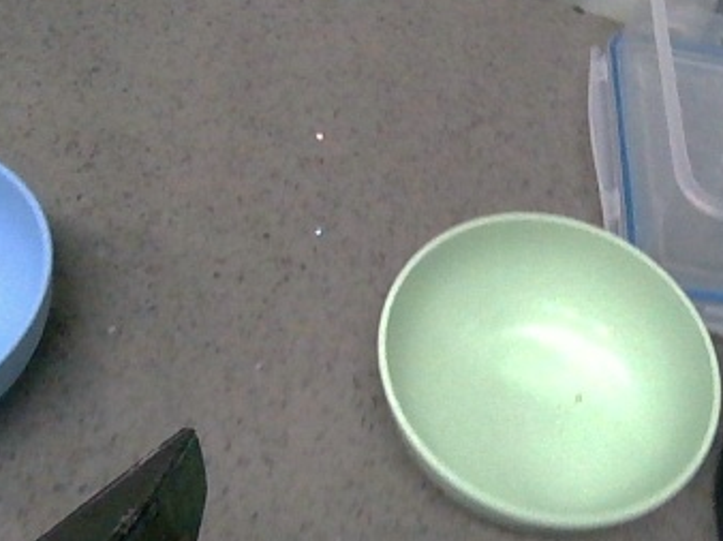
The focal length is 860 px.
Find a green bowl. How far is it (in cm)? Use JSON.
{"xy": [548, 366], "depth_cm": 37.3}
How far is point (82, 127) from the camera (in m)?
0.42
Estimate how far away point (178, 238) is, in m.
0.39
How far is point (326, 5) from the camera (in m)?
0.51
